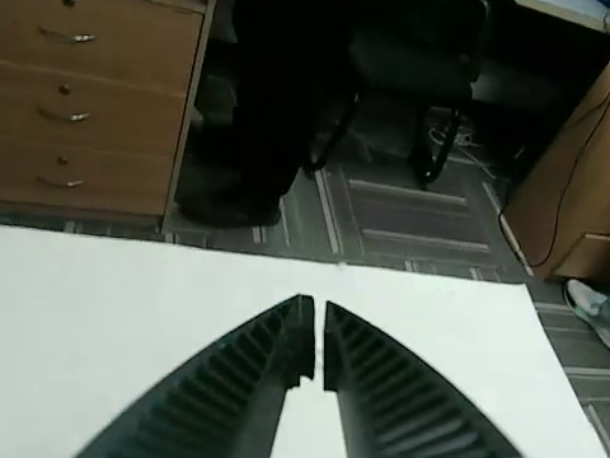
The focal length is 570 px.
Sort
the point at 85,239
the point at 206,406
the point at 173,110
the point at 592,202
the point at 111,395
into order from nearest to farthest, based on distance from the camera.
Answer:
the point at 206,406 → the point at 111,395 → the point at 85,239 → the point at 173,110 → the point at 592,202

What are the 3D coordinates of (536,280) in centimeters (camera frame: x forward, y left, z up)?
(181.5, -75.2, -16.7)

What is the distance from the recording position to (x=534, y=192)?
6.130 ft

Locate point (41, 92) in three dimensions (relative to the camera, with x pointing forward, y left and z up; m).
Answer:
(1.194, 0.526, 0.274)

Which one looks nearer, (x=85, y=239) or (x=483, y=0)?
(x=85, y=239)

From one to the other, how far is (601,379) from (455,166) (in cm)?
90.2

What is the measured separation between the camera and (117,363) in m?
0.46

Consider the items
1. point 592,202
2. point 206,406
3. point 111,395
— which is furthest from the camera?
point 592,202

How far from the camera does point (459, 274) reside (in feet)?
5.56

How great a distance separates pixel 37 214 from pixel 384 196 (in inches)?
39.39

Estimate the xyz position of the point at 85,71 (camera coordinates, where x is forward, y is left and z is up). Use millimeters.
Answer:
(1179, 434, 312)

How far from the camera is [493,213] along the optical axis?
6.474 ft

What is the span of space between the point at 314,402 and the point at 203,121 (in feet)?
4.95

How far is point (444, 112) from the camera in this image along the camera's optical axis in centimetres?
222.2

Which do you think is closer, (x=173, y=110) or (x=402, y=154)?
(x=173, y=110)

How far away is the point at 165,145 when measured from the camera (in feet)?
4.35

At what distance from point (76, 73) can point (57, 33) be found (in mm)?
84

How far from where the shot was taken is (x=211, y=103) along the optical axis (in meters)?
1.96

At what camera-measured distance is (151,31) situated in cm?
114.4

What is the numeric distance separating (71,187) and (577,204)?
1402 mm

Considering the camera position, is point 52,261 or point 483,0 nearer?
point 52,261

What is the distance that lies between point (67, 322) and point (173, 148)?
904mm

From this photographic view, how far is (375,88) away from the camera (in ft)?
5.16
